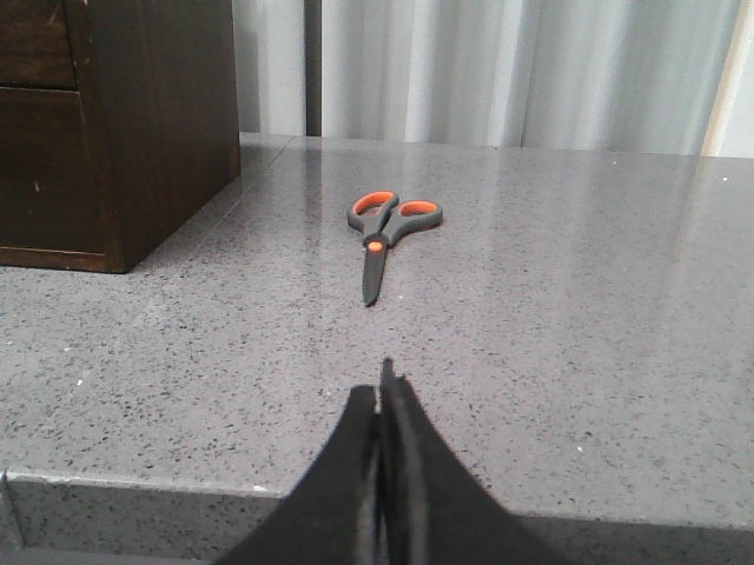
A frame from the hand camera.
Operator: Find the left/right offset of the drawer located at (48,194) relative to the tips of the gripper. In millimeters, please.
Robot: My estimate is 200 mm to the left.
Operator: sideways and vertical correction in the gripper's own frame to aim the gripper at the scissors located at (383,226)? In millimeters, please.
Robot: Go 2 mm to the right and 62 mm down.
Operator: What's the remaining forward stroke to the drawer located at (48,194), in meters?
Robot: That'd be 0.245 m.
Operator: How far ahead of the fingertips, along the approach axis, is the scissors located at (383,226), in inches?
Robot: I'd say 13.9 in.
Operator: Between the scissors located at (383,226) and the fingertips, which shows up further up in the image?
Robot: The scissors located at (383,226) is further up in the image.
